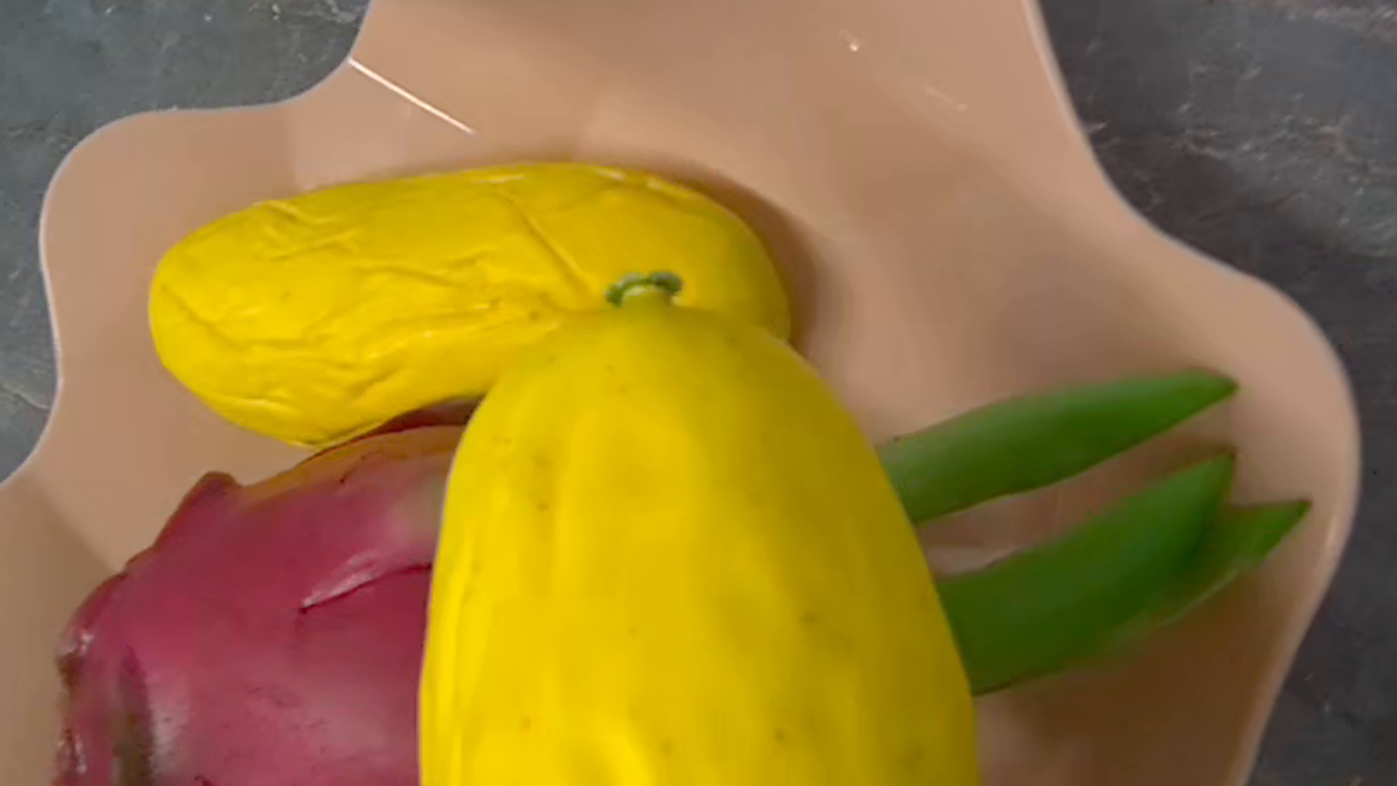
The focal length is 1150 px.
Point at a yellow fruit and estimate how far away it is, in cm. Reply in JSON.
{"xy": [343, 307], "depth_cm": 20.8}
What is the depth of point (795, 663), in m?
0.082
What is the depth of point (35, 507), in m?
0.236
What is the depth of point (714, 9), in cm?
22.1
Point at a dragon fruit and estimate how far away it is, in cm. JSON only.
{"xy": [240, 656], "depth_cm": 15.9}
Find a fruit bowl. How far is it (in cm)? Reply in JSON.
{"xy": [832, 77], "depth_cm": 21.1}
